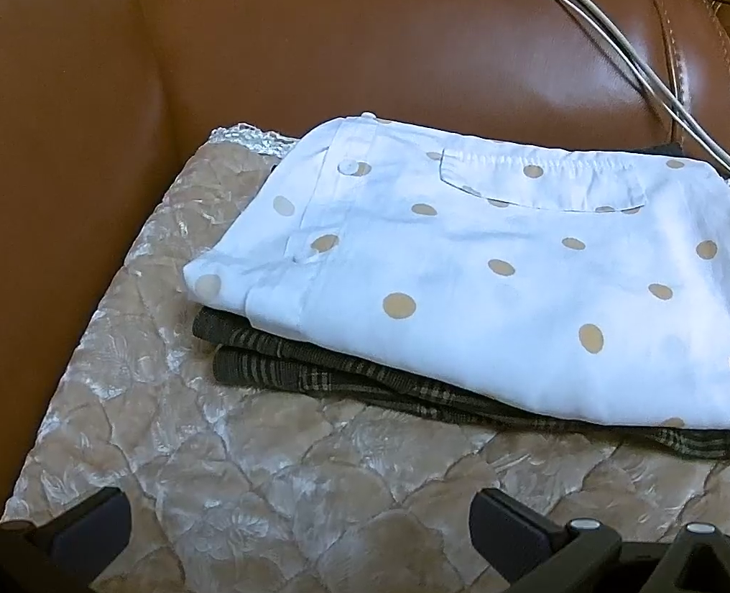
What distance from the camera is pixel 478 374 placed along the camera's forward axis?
0.200m

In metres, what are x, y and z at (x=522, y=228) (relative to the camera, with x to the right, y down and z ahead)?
(0.085, -0.038, 0.277)

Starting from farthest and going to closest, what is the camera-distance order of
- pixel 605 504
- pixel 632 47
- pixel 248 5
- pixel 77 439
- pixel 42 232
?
pixel 248 5
pixel 632 47
pixel 42 232
pixel 77 439
pixel 605 504

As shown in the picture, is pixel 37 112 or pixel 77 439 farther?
pixel 37 112

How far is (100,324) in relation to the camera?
0.265 m

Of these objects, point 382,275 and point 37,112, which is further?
point 37,112

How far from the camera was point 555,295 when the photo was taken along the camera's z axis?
0.741 feet

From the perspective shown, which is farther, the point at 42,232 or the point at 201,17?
the point at 201,17

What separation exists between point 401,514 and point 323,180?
18.6 centimetres

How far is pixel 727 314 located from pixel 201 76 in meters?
0.413

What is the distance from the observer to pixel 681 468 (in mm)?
197

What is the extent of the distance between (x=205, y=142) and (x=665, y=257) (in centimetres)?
34.8

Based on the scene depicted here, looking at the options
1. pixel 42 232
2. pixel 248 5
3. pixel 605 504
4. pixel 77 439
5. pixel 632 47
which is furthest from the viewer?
pixel 248 5

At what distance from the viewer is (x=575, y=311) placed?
0.710ft

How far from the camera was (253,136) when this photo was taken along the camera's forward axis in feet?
1.315

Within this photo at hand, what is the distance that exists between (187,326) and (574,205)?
23.2 cm

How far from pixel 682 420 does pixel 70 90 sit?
1.298 ft

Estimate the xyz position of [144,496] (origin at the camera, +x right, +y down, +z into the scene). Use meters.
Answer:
(-0.096, 0.086, 0.206)

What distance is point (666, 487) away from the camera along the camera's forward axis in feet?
0.633

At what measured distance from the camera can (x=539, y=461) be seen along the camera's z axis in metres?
0.209

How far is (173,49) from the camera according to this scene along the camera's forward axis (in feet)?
1.337

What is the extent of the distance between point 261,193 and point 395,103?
17.1 centimetres

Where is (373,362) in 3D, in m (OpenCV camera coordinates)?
(0.003, 0.026, 0.211)
